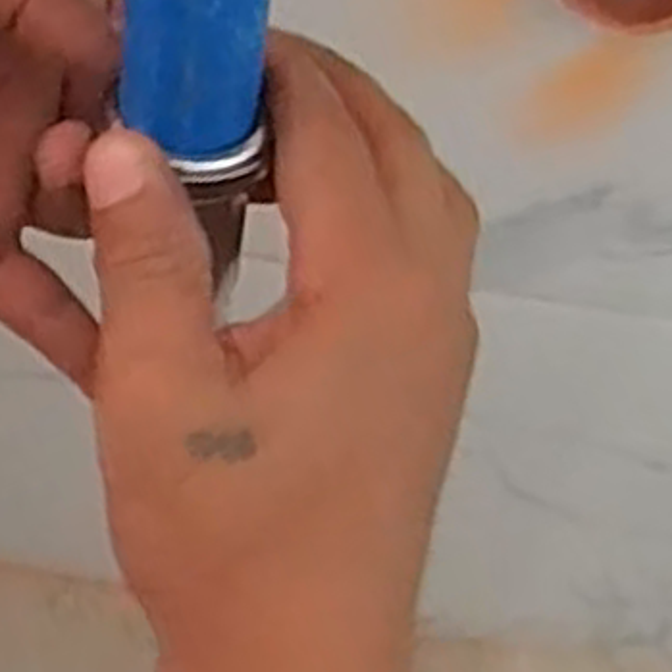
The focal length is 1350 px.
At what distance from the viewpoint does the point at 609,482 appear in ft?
2.131

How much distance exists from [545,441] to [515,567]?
104 millimetres

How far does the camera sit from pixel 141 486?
0.877ft

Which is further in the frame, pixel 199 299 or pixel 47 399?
pixel 47 399

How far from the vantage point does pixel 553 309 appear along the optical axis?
1.897 ft

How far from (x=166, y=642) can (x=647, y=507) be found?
427 millimetres

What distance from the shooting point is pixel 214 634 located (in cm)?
27.1

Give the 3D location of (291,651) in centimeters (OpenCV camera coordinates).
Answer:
(-0.9, 6.1, 27.1)

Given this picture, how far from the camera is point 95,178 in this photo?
28.8cm

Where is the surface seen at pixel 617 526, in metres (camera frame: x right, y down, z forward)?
(0.135, 0.091, 0.676)

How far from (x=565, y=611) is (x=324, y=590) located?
493mm

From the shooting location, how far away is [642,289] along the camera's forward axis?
1.862ft

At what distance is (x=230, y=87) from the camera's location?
0.285 meters

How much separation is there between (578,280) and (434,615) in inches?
9.70

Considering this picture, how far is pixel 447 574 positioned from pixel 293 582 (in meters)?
0.457

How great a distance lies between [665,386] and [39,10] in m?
0.386

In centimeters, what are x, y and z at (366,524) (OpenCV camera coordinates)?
(0.6, 3.7, 27.6)

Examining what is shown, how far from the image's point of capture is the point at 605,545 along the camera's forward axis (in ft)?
2.266

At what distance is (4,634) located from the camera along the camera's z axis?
702mm
